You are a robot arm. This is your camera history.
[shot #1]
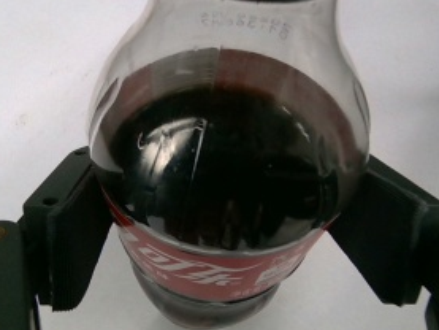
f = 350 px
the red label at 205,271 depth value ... 8 cm
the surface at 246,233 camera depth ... 7 cm
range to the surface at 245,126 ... 7 cm
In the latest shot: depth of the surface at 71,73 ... 26 cm
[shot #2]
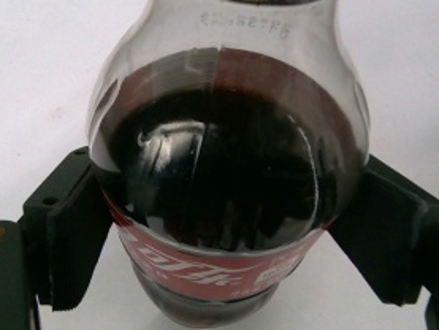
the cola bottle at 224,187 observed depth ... 7 cm
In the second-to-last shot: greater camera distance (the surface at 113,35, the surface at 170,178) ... The surface at 113,35
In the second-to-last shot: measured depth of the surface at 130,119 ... 7 cm
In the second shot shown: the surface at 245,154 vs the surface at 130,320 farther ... The surface at 130,320
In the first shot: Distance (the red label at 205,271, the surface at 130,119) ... 4 cm
